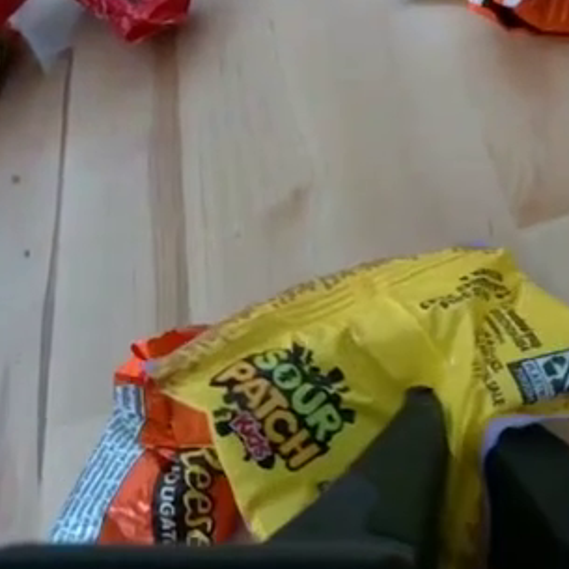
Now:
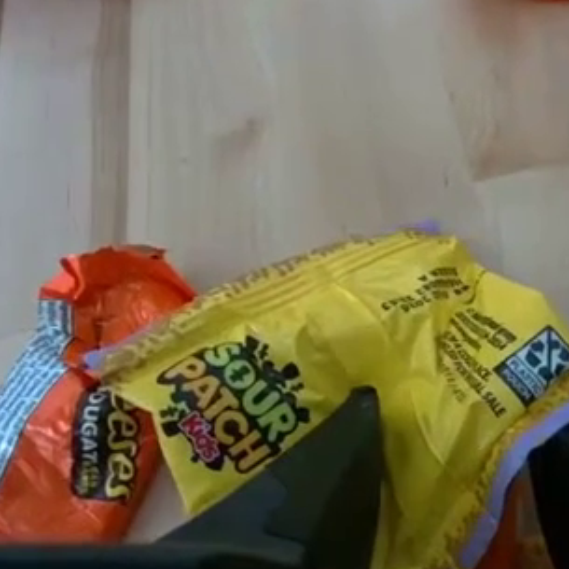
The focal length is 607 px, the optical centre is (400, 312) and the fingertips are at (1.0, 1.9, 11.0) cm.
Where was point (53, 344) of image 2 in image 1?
[129, 426]
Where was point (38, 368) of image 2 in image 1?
[117, 451]
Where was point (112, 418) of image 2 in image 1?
[188, 497]
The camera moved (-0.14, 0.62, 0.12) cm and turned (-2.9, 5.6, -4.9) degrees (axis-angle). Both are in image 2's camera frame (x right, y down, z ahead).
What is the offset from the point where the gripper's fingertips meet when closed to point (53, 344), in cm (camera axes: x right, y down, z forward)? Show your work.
Same point in image 1: (129, 426)
Lens distortion: small
With the camera's turn undone = (129, 426) rotated by (2.9, -5.6, 4.9) degrees = (49, 372)
Parallax in y = 372 − 344 = 28 px
Pixels from centre = 372 − 312 = 60 px
Depth = (focal length × move down − pixels from centre × move ahead) / parallax = (607 × 0.62 − 60 × 0.12) / 28 = (376.34 − 7.2) / 28 = 369.14 / 28 = 13.2 cm
Right of the camera = (x − centre x) × depth / focal length = (53 − 400) × 13.2 / 607 = -7.5 cm
Down from the camera = (y − centre y) × depth / focal length = (344 − 312) × 13.2 / 607 = 0.7 cm
From the fingertips = (right, down, depth) − fingertips = (-7.5, 0.7, 13.2) − (1.0, 1.9, 11.0) = (-8.5, -1.2, 2.2) cm
Between the fingers? no
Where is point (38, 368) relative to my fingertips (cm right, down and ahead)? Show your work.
Same point in image 1: (117, 451)
Lens distortion: small
With the camera's turn undone = (117, 451) rotated by (2.9, -5.6, 4.9) degrees = (34, 397)
Parallax in y = 397 − 368 = 29 px
Pixels from centre = 397 − 312 = 85 px
Depth = (focal length × move down − pixels from centre × move ahead) / parallax = (607 × 0.62 − 85 × 0.12) / 29 = (376.34 − 10.2) / 29 = 366.14 / 29 = 12.6 cm
Right of the camera = (x − centre x) × depth / focal length = (38 − 400) × 12.6 / 607 = -7.5 cm
Down from the camera = (y − centre y) × depth / focal length = (368 − 312) × 12.6 / 607 = 1.2 cm
From the fingertips = (right, down, depth) − fingertips = (-7.5, 1.2, 12.6) − (1.0, 1.9, 11.0) = (-8.5, -0.7, 1.6) cm
Between the fingers? no
